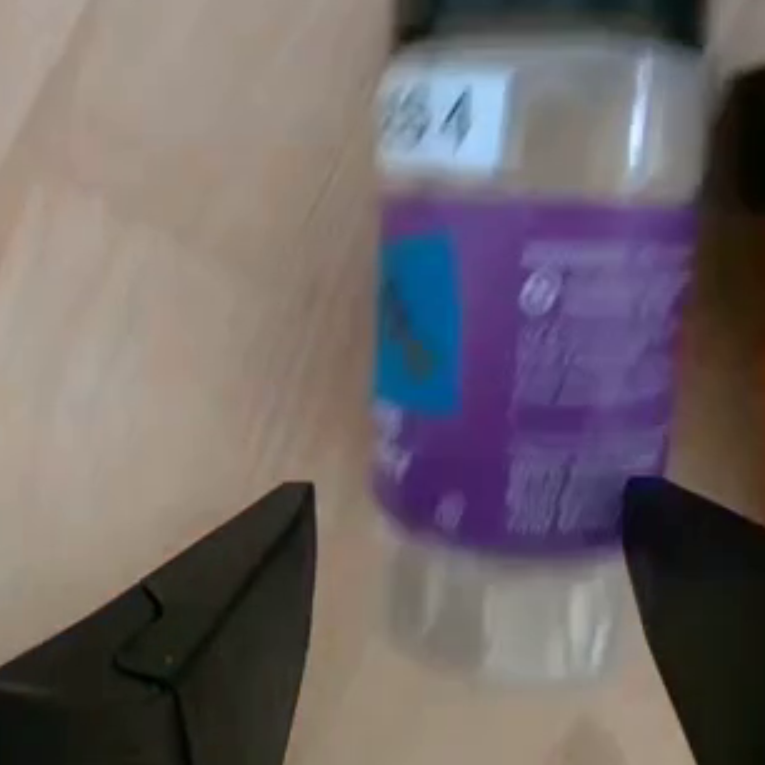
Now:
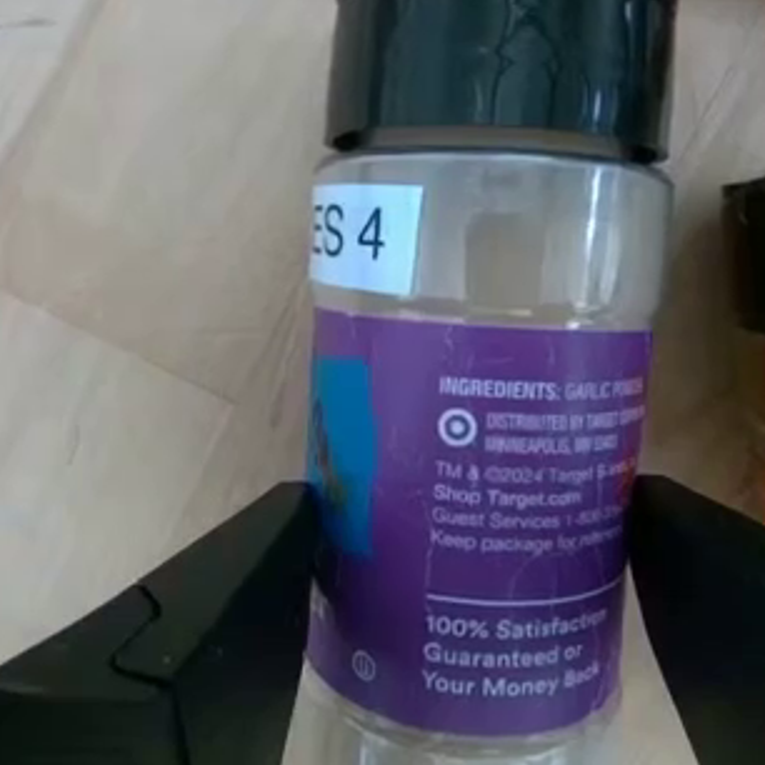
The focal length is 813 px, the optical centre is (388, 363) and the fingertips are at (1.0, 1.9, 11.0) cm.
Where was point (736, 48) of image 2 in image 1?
out of view
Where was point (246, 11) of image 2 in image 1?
out of view
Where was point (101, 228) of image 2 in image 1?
[148, 132]
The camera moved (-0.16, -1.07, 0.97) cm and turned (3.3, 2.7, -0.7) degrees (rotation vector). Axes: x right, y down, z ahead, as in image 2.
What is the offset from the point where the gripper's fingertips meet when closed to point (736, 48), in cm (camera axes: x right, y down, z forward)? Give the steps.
Same point in image 1: out of view, so can't triangulate
Depth by eye: about 12.0 cm
Right of the camera = (x - centre x) * depth / focal length = (736 - 388) * 12.0 / 813 = 5.1 cm
Down from the camera = (y - centre y) * depth / focal length = (48 - 363) * 12.0 / 813 = -4.6 cm
Offset = (right, down, depth) - fingertips = (5.1, -4.6, 12.0) - (1.0, 1.9, 11.0) = (4.1, -6.5, 1.0) cm
Between the fingers? no
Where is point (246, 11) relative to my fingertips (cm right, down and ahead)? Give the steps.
Same point in image 1: out of view, so can't triangulate
Depth by eye: about 11.6 cm
Right of the camera = (x - centre x) * depth / focal length = (246 - 388) * 11.6 / 813 = -2.0 cm
Down from the camera = (y - centre y) * depth / focal length = (11 - 363) * 11.6 / 813 = -5.0 cm
Offset = (right, down, depth) - fingertips = (-2.0, -5.0, 11.6) - (1.0, 1.9, 11.0) = (-3.0, -6.9, 0.6) cm
Between the fingers? no
